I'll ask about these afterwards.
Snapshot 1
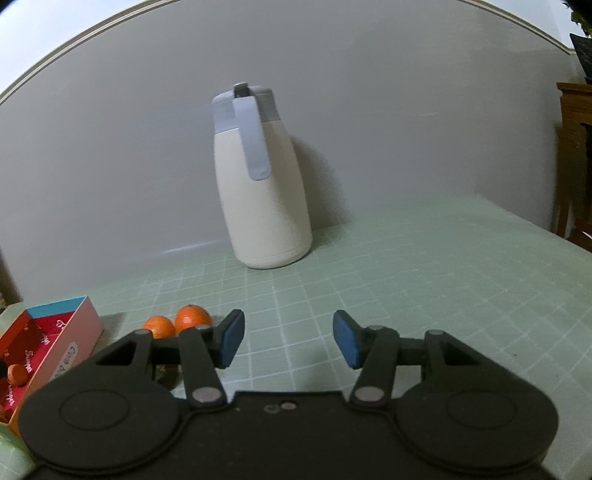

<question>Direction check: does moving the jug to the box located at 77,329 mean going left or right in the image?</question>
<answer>Left</answer>
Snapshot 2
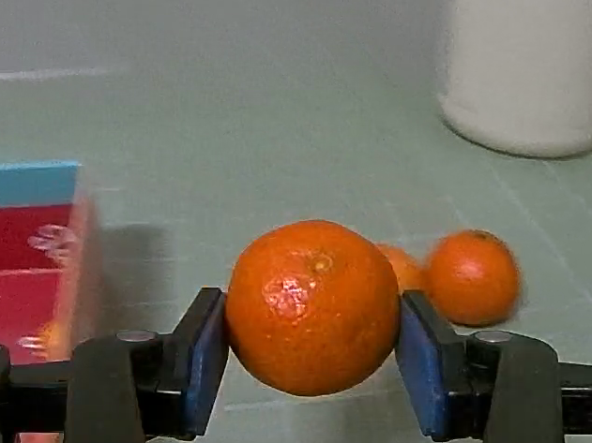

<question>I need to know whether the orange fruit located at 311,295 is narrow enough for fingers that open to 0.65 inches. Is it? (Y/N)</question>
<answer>N</answer>
